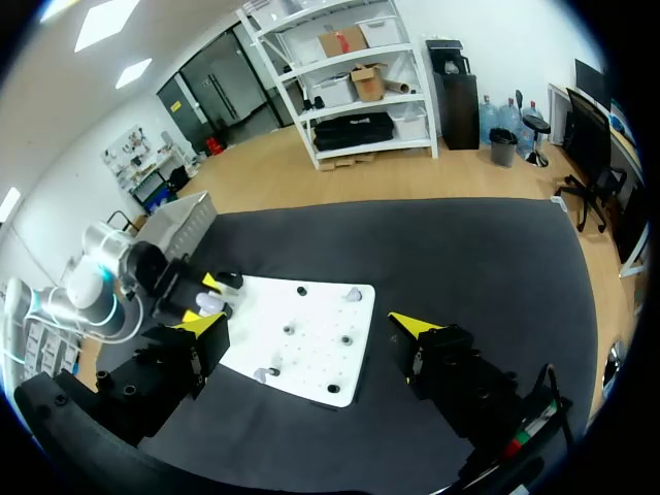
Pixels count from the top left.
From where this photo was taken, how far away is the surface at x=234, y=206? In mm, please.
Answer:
2219 mm
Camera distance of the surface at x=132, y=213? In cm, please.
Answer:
285.2 cm
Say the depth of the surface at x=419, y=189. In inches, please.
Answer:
56.0 in
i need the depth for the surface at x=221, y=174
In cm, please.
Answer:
313.0 cm
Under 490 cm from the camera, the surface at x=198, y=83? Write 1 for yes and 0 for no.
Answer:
1
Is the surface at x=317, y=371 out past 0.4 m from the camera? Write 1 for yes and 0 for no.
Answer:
0
